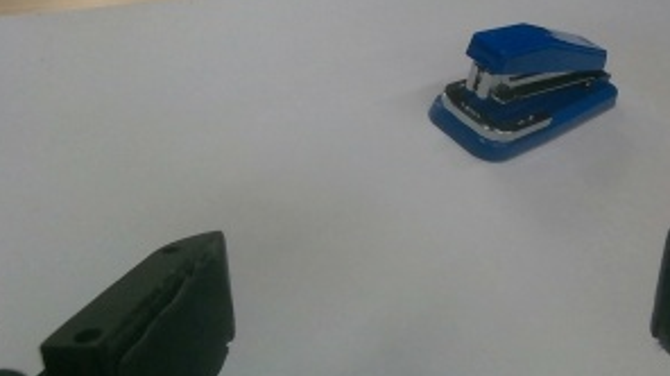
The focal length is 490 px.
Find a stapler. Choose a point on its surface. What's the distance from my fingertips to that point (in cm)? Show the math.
Where the fingertips would meet: pixel (436, 254), depth ≈ 11.4 cm
Stapler: pixel (535, 89), depth ≈ 27.8 cm
Ahead = object depth - fingertip depth = 27.8 - 11.4 = 16.4 cm
Right of the fingertips ≈ 7.0 cm
Down from the fingertips ≈ -8.3 cm
Total distance = sqrt(ahead^2 + right^2 + down^2) = sqrt(16.4^2 + 7.0^2 + (-8.3)^2) = 19.7 cm
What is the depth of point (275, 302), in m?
0.187
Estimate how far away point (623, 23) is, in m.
0.445
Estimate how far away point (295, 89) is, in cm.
28.9
